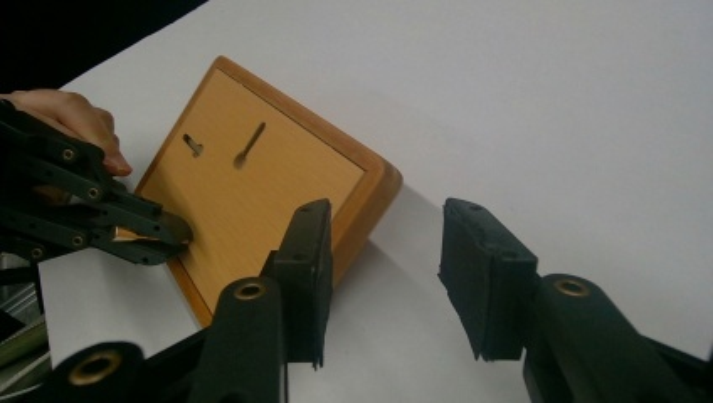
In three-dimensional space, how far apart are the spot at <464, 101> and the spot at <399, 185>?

Taking depth into account, the spot at <464, 101> and the spot at <399, 185> are 0.121 meters apart.

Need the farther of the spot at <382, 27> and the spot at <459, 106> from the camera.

Of the spot at <382, 27> and the spot at <459, 106>, the camera is farther from the spot at <382, 27>.

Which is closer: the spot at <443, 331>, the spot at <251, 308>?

Between the spot at <251, 308> and the spot at <443, 331>, the nearer to the camera turns out to be the spot at <251, 308>.

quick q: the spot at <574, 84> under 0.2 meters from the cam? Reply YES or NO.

NO

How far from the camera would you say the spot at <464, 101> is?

The spot at <464, 101> is at a depth of 0.255 meters.

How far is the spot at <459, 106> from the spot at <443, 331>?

The actual distance between the spot at <459, 106> and the spot at <443, 331> is close to 0.154 meters.

